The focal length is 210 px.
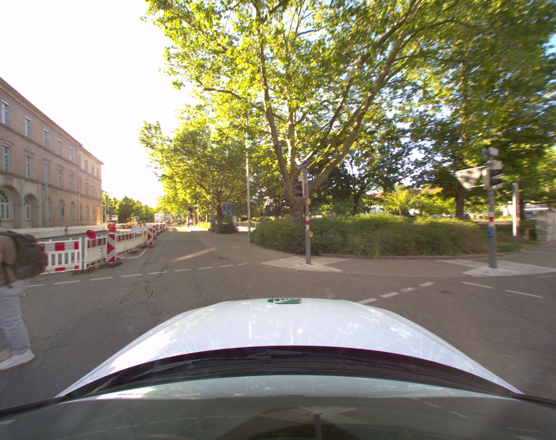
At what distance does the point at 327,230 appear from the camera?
31.0ft

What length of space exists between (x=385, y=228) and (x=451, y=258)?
2671 mm

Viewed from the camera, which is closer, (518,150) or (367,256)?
(367,256)

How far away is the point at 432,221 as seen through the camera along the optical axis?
29.4 feet

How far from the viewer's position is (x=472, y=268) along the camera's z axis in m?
6.14

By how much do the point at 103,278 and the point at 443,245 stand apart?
11061 millimetres

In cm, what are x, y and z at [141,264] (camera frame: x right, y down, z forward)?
(-529, 168, 782)

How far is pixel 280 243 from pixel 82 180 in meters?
42.1

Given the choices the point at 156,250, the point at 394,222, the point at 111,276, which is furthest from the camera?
the point at 156,250

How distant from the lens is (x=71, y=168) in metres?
30.3

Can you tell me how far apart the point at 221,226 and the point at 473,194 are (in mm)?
22504

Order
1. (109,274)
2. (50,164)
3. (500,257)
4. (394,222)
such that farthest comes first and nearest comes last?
(50,164) > (394,222) > (500,257) > (109,274)

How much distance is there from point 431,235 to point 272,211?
54.8 m

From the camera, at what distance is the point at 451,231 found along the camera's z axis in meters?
8.02

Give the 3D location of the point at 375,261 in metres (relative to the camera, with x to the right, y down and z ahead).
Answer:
(3.22, 1.46, 7.16)

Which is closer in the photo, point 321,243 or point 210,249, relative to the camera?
point 321,243

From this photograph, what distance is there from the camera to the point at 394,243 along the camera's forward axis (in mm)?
7704

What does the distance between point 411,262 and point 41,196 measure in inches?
1387

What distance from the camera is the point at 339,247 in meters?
8.25

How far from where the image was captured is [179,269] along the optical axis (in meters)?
6.96

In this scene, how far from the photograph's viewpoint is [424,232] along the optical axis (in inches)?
307

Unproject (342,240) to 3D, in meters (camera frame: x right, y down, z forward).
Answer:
(2.44, 0.85, 8.41)
